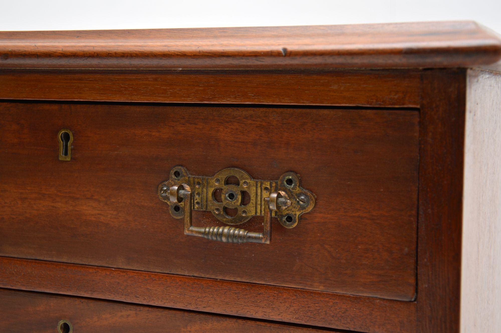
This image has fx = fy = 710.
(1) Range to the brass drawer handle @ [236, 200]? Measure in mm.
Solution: 562 mm
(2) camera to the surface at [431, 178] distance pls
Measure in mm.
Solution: 513 mm
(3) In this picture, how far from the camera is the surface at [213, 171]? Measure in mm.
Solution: 568 mm
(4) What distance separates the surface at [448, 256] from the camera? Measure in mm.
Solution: 513 mm
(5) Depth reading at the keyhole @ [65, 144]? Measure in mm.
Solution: 599 mm
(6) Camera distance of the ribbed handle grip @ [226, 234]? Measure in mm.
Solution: 547 mm
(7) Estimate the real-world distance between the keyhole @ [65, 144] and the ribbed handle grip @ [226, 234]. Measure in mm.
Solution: 163 mm
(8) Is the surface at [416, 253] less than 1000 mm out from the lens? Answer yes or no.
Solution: Yes
